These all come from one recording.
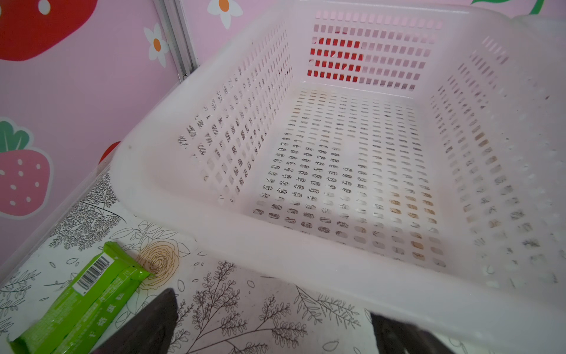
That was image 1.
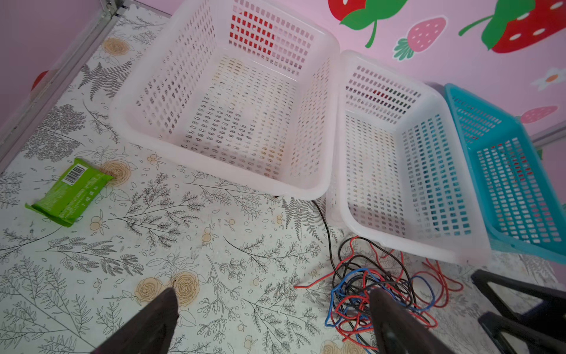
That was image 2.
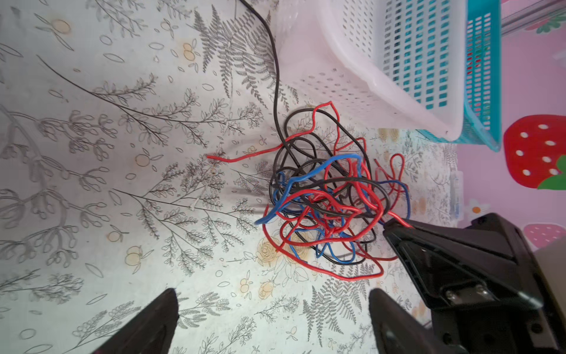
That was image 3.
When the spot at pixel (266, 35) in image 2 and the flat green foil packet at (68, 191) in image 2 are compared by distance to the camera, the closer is the flat green foil packet at (68, 191) in image 2.
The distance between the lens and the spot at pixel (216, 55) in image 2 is 408 millimetres.
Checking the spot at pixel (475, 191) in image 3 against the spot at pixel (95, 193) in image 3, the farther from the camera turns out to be the spot at pixel (475, 191) in image 3.
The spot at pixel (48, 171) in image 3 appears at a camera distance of 124 millimetres.
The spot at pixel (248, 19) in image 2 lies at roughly 384 millimetres from the camera.
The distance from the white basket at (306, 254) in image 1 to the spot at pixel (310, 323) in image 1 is 107 millimetres.
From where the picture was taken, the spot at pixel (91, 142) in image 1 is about 273 millimetres away.
